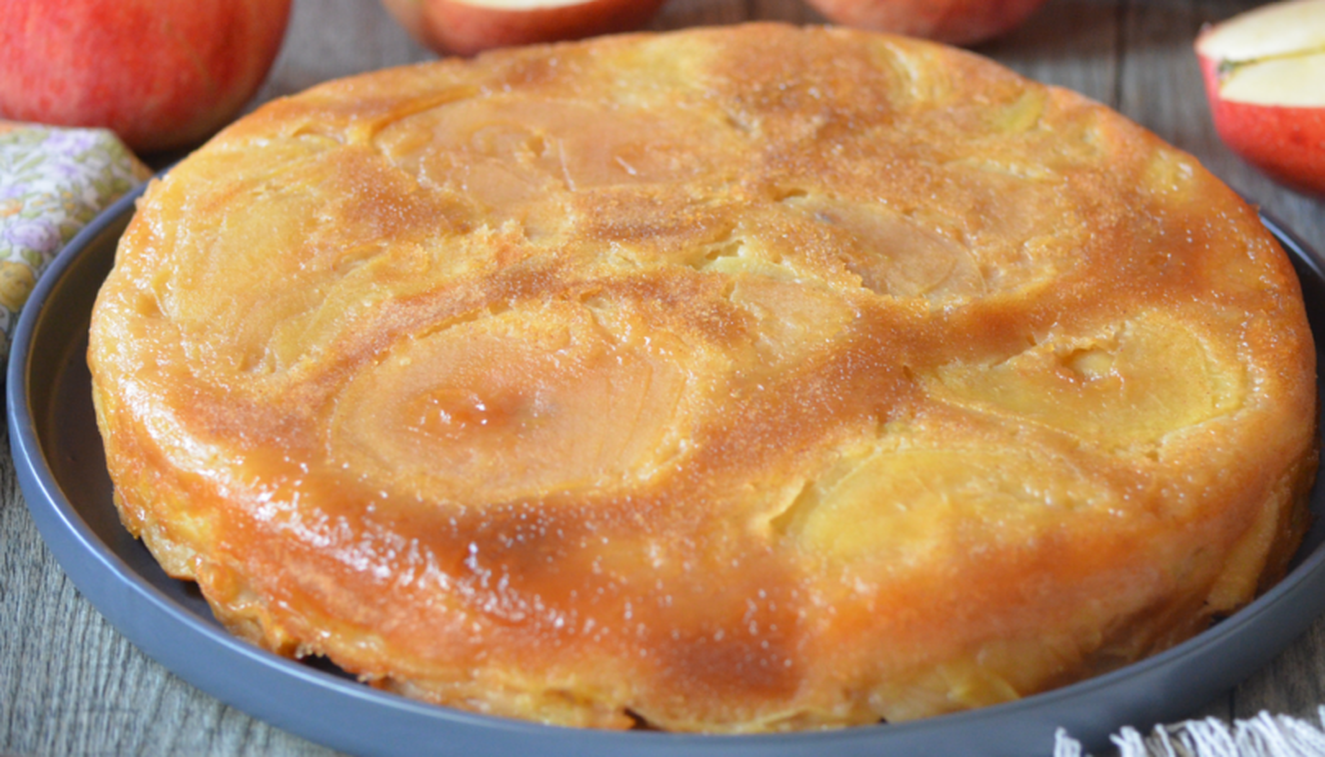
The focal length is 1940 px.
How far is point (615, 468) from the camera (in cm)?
36.0
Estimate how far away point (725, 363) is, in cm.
38.0
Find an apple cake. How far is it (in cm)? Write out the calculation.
Position in the image: (707, 378)
Edges: (89, 358), (1316, 398)
Apparent size = √((1316 − 89)² + (398 − 358)²) = 1228 px
True size ≈ 24.0 cm
Distance from the camera = focal length × true size / apparent size = 1940 × 24.0 / 1228 = 37.9 cm
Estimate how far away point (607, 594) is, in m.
0.34
